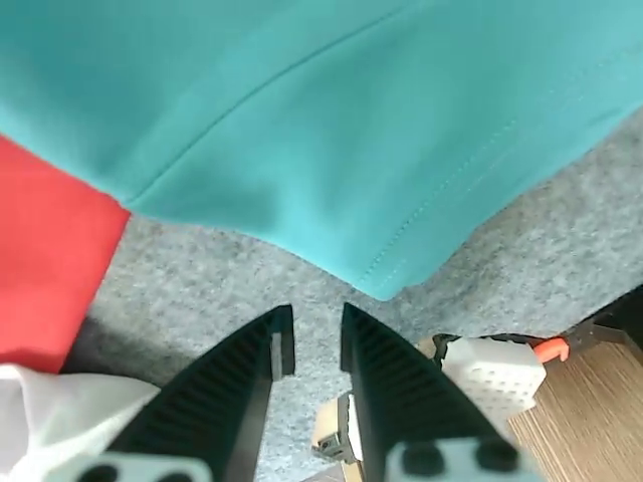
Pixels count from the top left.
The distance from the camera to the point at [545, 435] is 361 millimetres.
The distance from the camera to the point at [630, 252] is 200 millimetres.
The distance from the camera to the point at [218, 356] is 106 millimetres.
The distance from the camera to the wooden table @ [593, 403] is 361 millimetres.
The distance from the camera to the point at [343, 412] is 238 millimetres.
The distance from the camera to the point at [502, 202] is 152 millimetres.
